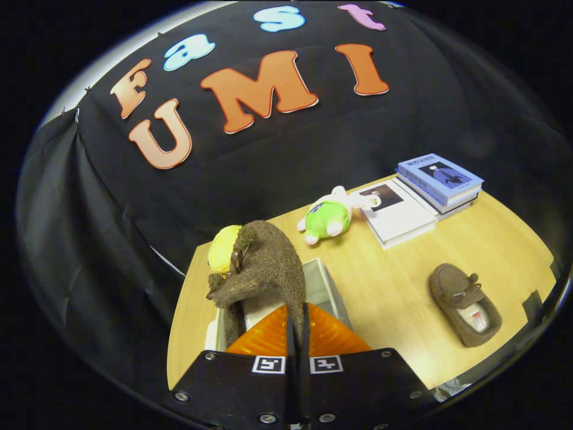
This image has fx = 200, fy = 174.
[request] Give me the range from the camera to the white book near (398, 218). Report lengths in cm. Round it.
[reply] Estimated at 45 cm.
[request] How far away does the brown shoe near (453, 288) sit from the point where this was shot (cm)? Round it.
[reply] It's 22 cm away.
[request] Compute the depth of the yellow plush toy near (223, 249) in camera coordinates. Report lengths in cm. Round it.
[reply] Approximately 53 cm.
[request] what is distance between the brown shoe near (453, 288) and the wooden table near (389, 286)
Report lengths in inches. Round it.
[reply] The distance is about 6 in.
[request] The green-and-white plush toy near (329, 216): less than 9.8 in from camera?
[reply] No.
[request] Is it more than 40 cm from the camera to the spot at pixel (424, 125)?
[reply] Yes.
